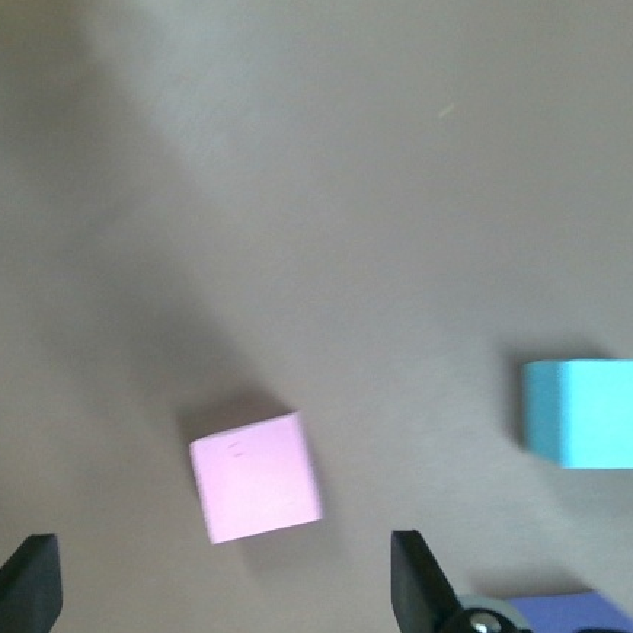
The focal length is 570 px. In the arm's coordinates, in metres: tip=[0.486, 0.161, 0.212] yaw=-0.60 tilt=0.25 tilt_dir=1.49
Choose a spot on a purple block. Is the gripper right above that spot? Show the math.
Purple block: pixel (556, 616)
Spot straight below the gripper: (277, 465)
Error right in the picture ≈ 0.158 m
Error up in the picture ≈ -0.092 m
Picture right, in the arm's axes = (cos(yaw), sin(yaw)) = (cos(-0.60), sin(-0.60)) = (0.825, -0.565)
Picture up, in the arm's axes = (-sin(yaw), cos(yaw)) = (0.565, 0.825)
Move = error right × picture right + error up × picture up = 0.158 × (0.825, -0.565) + (-0.092) × (0.565, 0.825) = (0.078, -0.165) m
New position = tip + move = (0.486, 0.161) + (0.078, -0.165) = (0.564, -0.004) m
Length of the move = √(0.078² + (-0.165)²) = 0.183 m
Lined up (within 0.02 m)? 0.183 ≥ 0.02, so no
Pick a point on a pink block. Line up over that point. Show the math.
Pink block: pixel (255, 478)
Spot straight below the gripper: (277, 465)
Error right in the picture ≈ -0.013 m
Error up in the picture ≈ -0.008 m
Picture right, in the arm's axes = (cos(yaw), sin(yaw)) = (cos(-0.60), sin(-0.60)) = (0.825, -0.565)
Picture up, in the arm's axes = (-sin(yaw), cos(yaw)) = (0.565, 0.825)
Move = error right × picture right + error up × picture up = -0.013 × (0.825, -0.565) + (-0.008) × (0.565, 0.825) = (-0.015, 0.001) m
New position = tip + move = (0.486, 0.161) + (-0.015, 0.001) = (0.471, 0.162) m
Length of the move = √((-0.015)² + 0.001²) = 0.015 m
Lined up before moving (within 0.02 m)? 0.015 < 0.02, so yes
